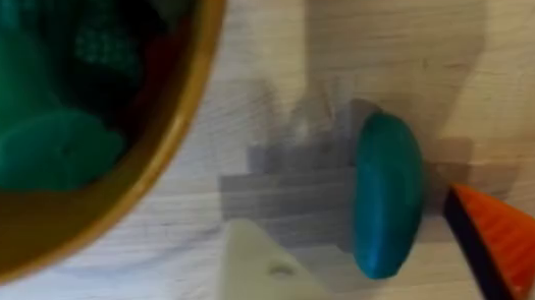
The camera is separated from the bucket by 0.068m.
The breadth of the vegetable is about 0.029m.
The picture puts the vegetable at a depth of 0.151m.
